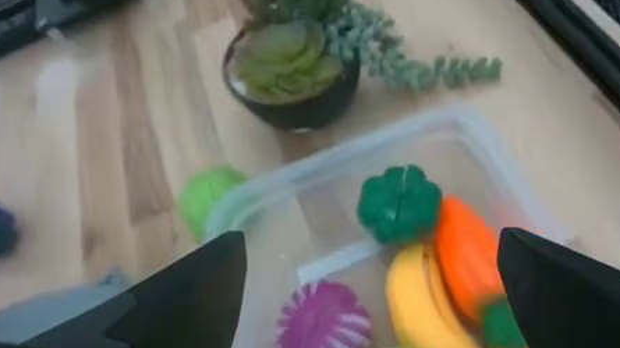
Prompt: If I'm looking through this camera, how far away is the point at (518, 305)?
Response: Around 9.5 centimetres.

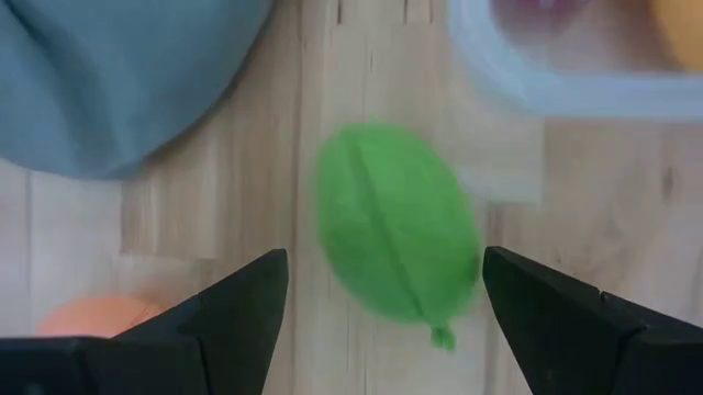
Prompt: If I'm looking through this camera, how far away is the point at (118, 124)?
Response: Around 12.7 centimetres.

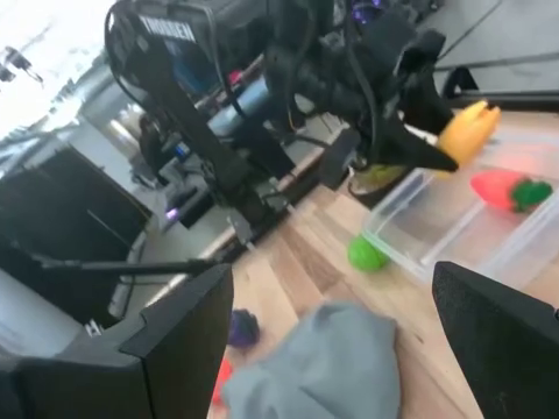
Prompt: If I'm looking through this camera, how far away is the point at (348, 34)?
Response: Around 31.0 centimetres.

